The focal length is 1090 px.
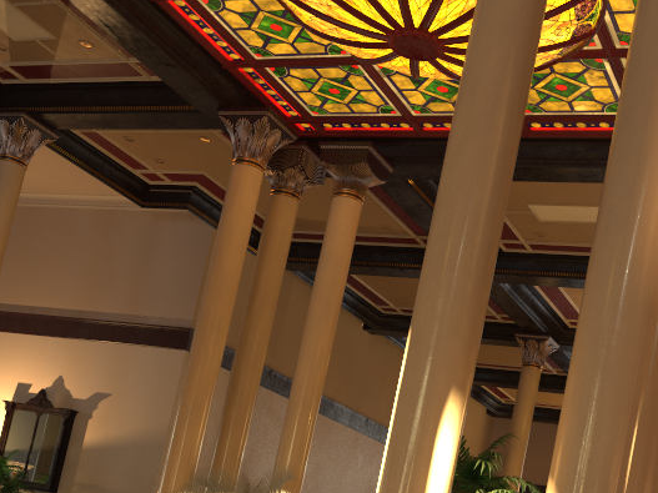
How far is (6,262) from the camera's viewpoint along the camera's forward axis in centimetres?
1843

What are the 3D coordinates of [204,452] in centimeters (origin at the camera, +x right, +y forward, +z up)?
(-190, 1668, -316)

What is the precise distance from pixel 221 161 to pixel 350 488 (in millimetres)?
8588

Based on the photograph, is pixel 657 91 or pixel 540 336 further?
pixel 540 336

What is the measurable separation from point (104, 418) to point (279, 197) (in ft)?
18.0

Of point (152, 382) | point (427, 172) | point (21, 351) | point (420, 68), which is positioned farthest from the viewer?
point (21, 351)

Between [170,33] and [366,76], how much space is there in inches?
77.6

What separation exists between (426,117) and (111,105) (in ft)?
12.2

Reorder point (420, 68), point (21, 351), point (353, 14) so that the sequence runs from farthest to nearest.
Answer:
1. point (21, 351)
2. point (420, 68)
3. point (353, 14)

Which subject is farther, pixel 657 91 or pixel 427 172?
pixel 427 172

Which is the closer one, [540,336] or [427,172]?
[427,172]

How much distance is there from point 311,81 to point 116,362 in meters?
6.58

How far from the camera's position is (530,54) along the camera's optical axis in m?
5.54

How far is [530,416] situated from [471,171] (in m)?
13.8

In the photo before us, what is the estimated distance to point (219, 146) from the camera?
14405mm

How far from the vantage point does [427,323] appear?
512cm

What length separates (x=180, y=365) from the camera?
16.2 meters

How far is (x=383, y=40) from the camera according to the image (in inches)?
373

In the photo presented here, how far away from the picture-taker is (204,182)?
52.1 ft

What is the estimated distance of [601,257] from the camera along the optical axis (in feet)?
16.0

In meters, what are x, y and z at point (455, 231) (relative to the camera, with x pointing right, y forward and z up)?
(0.60, 5.23, 0.07)

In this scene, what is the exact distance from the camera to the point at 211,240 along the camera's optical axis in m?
16.7

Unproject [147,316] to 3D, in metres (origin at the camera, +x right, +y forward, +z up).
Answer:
(-2.71, 16.75, -1.08)
